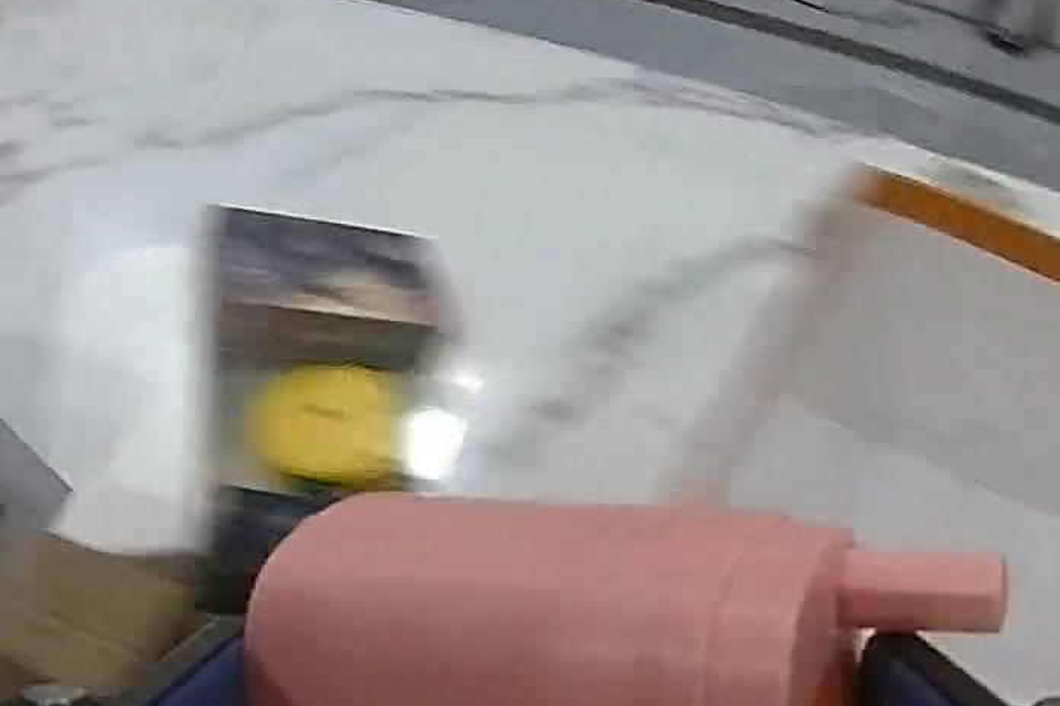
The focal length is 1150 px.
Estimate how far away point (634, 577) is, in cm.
12.2
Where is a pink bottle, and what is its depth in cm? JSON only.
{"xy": [521, 703], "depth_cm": 11.8}
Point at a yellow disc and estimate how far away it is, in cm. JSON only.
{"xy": [326, 422], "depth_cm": 39.7}
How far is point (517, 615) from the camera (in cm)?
12.1
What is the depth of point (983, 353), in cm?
37.3
